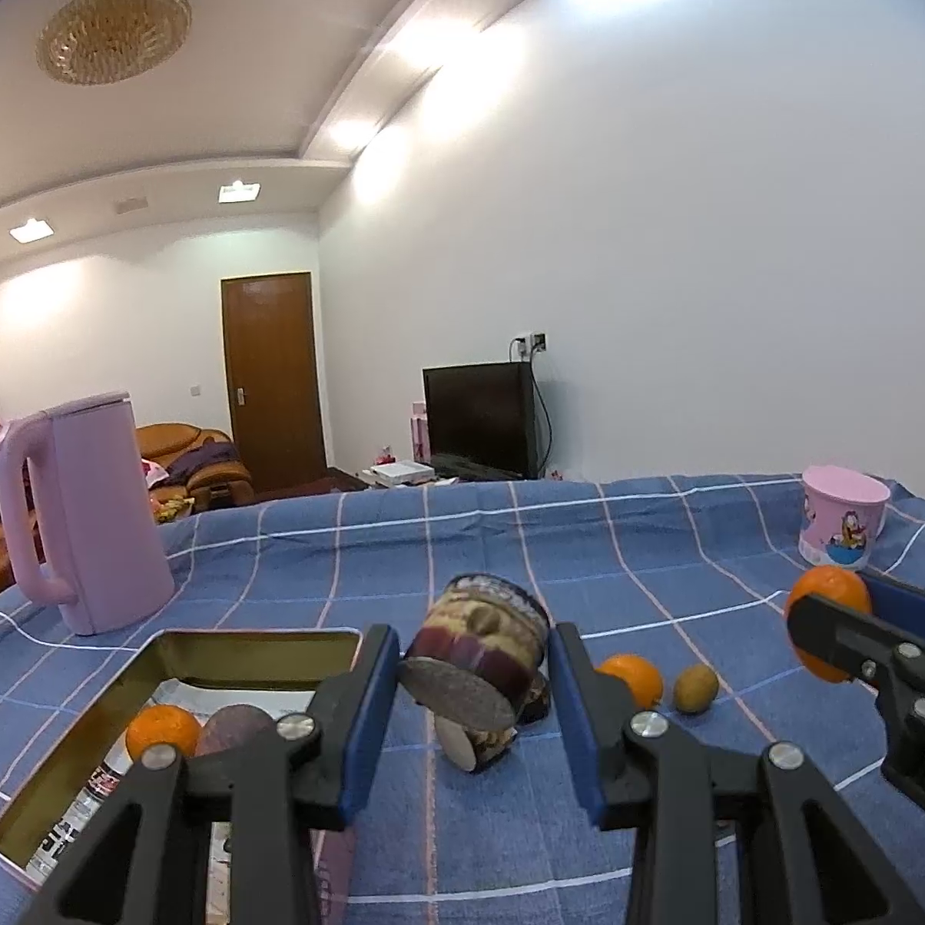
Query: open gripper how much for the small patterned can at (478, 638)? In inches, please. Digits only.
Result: 1.2
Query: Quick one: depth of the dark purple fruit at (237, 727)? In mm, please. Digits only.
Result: 175
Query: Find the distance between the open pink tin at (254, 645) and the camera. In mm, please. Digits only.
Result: 258
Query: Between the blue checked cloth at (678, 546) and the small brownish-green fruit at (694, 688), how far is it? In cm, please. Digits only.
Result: 23.5
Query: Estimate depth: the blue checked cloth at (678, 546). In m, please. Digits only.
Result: 0.435
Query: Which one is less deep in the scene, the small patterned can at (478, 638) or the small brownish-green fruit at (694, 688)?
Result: small patterned can
